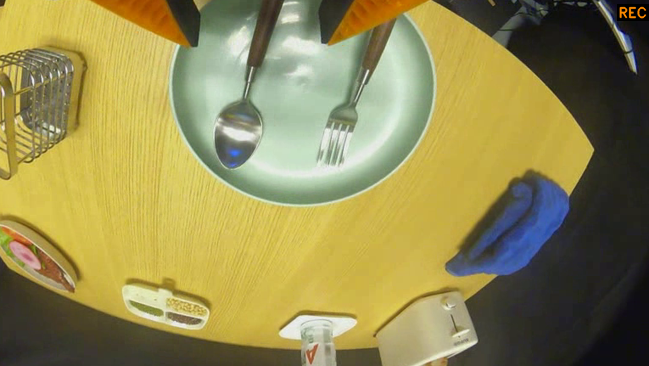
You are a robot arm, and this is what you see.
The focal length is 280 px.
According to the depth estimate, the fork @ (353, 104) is 22cm from the camera.
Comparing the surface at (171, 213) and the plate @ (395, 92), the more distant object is the surface at (171, 213).
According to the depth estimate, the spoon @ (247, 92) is 20cm from the camera.
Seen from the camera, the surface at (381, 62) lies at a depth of 20cm.
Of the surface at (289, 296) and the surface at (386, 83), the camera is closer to the surface at (386, 83).
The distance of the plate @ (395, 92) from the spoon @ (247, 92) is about 12cm.
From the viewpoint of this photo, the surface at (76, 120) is 19cm away.
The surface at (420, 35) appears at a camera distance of 17cm.
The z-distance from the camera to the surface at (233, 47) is 17cm.
